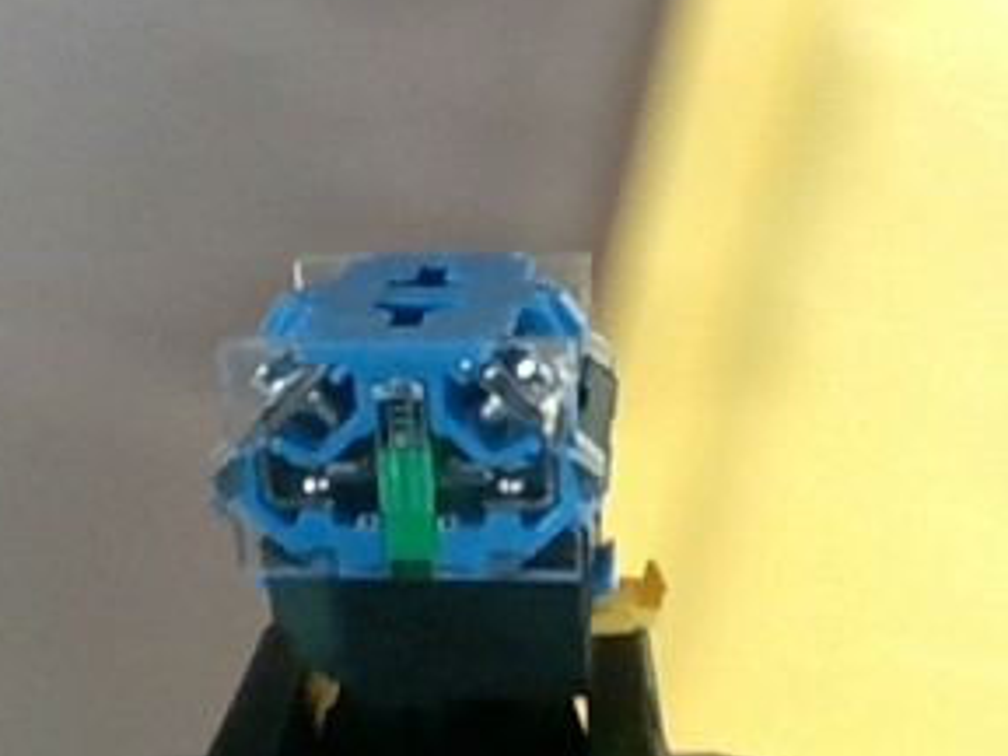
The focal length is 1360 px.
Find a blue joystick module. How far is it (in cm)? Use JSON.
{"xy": [425, 481], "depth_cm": 11.9}
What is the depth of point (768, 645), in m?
0.317
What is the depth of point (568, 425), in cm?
12.1
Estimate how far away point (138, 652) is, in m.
0.346
